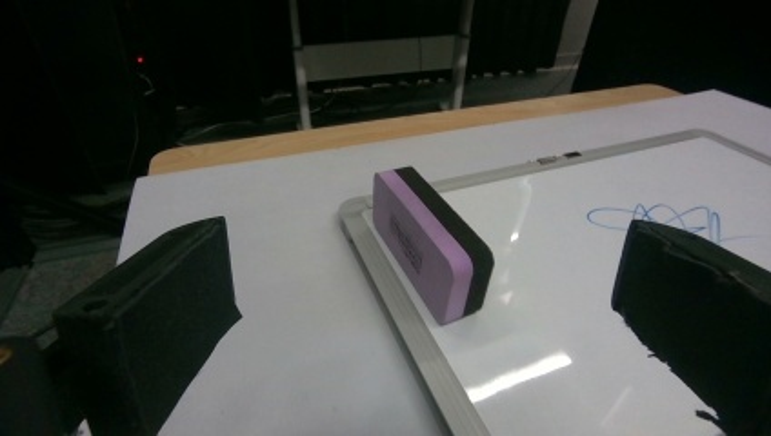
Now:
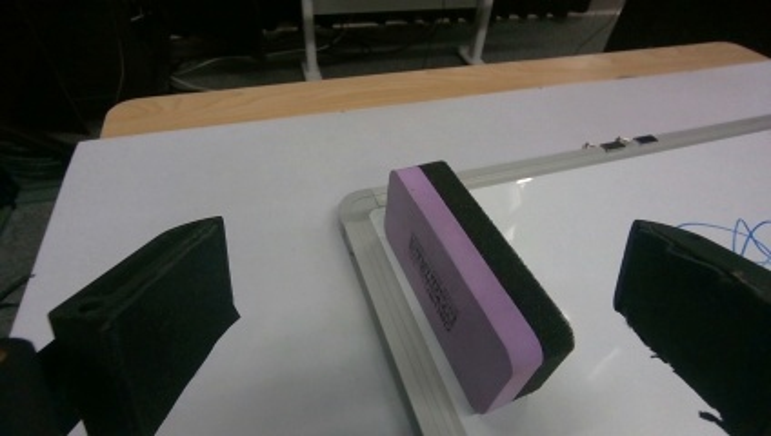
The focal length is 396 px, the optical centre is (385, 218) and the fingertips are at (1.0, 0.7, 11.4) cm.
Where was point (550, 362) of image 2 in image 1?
[480, 275]
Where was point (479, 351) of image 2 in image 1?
[435, 274]
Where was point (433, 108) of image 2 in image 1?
[409, 141]
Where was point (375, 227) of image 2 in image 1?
[366, 222]
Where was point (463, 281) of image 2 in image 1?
[423, 231]
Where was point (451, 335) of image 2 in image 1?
[420, 275]
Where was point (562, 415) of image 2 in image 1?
[500, 326]
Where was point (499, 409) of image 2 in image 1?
[456, 322]
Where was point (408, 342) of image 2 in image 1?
[392, 288]
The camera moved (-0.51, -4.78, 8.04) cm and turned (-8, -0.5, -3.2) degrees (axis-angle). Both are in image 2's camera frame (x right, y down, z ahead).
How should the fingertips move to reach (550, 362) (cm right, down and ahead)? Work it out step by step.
Match in image 1: (480, 275)
Lens distortion: small
With the camera's turn undone = (480, 275) rotated by (8, 0.5, 3.2) degrees = (481, 225)
Parallax in y = 225 − 362 = -137 px
Pixels from centre = 225 − 218 = 7 px
Depth = (focal length × move down − pixels from centre × move ahead) / parallax = (396 × (-4.78) − 7 × 8.04) / (-137) = (-1892.88 − 56.28) / (-137) = -1949.16 / (-137) = 14.2 cm
Right of the camera = (x − centre x) × depth / focal length = (550 − 385) × 14.2 / 396 = 5.9 cm
Down from the camera = (y − centre y) × depth / focal length = (362 − 218) × 14.2 / 396 = 5.2 cm
Offset = (right, down, depth) − fingertips = (5.9, 5.2, 14.2) − (1.0, 0.7, 11.4) = (4.9, 4.5, 2.8) cm
Between the fingers? no
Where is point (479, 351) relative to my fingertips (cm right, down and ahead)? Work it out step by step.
Match in image 1: (435, 274)
Lens distortion: small
With the camera's turn undone = (435, 274) rotated by (8, 0.5, 3.2) degrees = (436, 221)
Parallax in y = 221 − 351 = -130 px
Pixels from centre = 221 − 218 = 3 px
Depth = (focal length × move down − pixels from centre × move ahead) / parallax = (396 × (-4.78) − 3 × 8.04) / (-130) = (-1892.88 − 24.12) / (-130) = -1917 / (-130) = 14.7 cm
Right of the camera = (x − centre x) × depth / focal length = (479 − 385) × 14.7 / 396 = 3.5 cm
Down from the camera = (y − centre y) × depth / focal length = (351 − 218) × 14.7 / 396 = 4.9 cm
Offset = (right, down, depth) − fingertips = (3.5, 4.9, 14.7) − (1.0, 0.7, 11.4) = (2.5, 4.2, 3.3) cm
Between the fingers? no
